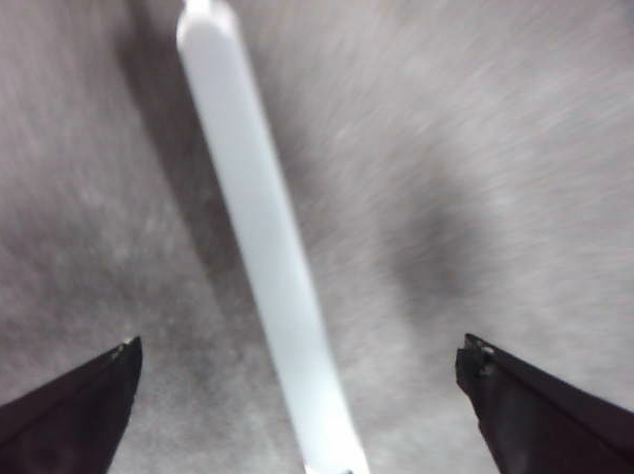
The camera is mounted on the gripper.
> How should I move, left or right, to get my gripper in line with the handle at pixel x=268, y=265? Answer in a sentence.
To line up with the handle at pixel x=268, y=265, the gripper must shift left.
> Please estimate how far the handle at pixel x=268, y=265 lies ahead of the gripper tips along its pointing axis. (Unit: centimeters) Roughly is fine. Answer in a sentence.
In the gripper's forward direction, the gap from the tips to the handle at pixel x=268, y=265 measures 4 centimeters.
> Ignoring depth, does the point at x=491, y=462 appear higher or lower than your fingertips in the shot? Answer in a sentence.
In the shot, the point at x=491, y=462 appears lower than the fingertips.
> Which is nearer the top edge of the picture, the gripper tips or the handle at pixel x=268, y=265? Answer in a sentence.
The handle at pixel x=268, y=265 is nearer the top of the picture than the gripper tips.
